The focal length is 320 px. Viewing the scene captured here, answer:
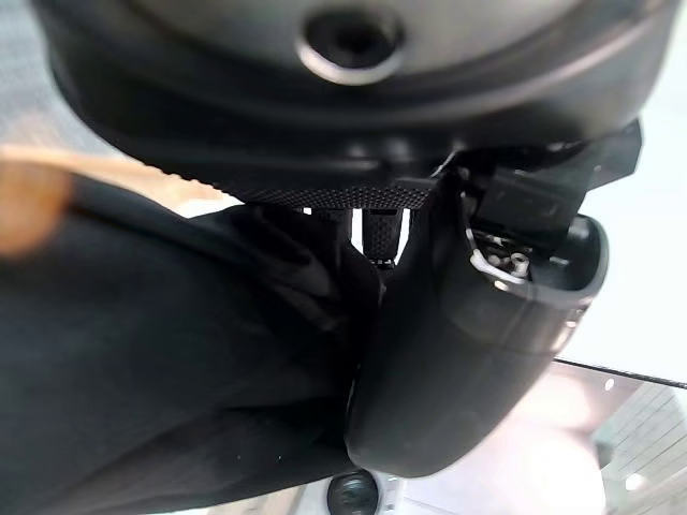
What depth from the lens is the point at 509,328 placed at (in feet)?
0.195

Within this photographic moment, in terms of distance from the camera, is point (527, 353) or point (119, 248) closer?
point (527, 353)

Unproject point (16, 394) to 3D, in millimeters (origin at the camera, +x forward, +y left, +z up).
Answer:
(69, 74, -27)

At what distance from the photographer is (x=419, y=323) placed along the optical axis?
69 millimetres

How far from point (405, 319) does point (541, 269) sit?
0.093 ft

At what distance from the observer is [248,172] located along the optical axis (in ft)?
0.212

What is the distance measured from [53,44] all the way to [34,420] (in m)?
0.074

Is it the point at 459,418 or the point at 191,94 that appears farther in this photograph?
the point at 459,418

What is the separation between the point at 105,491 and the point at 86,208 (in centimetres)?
7.0

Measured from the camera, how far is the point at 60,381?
0.241 ft

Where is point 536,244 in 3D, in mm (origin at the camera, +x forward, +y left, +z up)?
(61, -33, 5)

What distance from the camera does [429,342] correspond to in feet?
0.225

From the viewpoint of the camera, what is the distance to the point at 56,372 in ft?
0.241

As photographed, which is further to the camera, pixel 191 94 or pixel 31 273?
pixel 31 273

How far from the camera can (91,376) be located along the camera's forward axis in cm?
7.6

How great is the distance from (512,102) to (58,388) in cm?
10.8

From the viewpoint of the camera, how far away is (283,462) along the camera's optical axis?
96mm

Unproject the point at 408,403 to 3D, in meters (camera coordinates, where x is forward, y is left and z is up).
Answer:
(0.080, -0.012, -0.033)

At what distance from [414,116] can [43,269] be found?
92mm

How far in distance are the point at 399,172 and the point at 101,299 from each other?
0.079 metres

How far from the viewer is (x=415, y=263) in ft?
0.220
